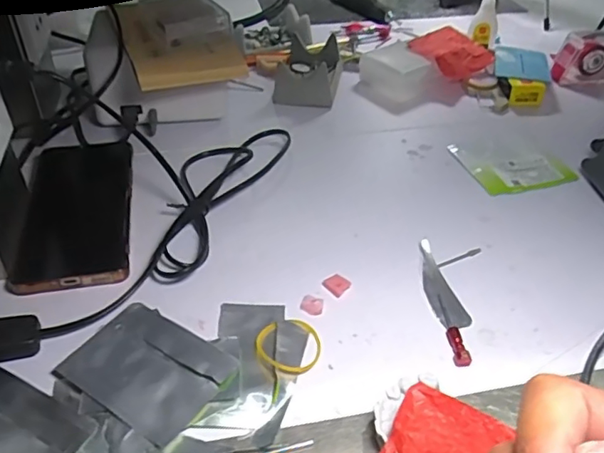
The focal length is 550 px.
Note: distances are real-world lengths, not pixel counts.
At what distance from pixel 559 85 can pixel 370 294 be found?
405mm

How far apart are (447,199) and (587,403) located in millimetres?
304

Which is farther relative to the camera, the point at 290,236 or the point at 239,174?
the point at 239,174

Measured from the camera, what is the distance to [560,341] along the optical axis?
13.92 inches

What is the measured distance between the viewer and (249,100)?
0.594 meters

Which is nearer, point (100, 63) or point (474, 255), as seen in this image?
point (474, 255)

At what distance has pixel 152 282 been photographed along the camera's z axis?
0.379 meters

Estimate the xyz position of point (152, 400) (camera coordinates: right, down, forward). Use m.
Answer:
(-0.084, 0.098, 0.310)

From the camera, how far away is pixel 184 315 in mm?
362

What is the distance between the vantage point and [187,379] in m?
0.319

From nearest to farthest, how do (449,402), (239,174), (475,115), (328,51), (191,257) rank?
(449,402)
(191,257)
(239,174)
(475,115)
(328,51)

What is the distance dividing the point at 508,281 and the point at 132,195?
303mm

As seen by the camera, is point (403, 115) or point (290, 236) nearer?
point (290, 236)

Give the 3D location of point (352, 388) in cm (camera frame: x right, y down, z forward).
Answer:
(3.0, 9.6, 32.6)

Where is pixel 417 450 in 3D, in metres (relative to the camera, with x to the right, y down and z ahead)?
(0.057, 0.110, 0.271)

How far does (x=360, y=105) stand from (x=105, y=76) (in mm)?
259

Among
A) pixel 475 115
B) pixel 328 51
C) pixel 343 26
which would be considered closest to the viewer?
pixel 475 115

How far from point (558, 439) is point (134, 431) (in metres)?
0.220

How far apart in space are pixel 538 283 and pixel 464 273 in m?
0.052

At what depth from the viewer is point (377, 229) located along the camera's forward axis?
0.433 metres

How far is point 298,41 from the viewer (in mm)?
636

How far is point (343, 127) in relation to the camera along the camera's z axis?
554 mm

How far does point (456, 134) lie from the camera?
542 mm
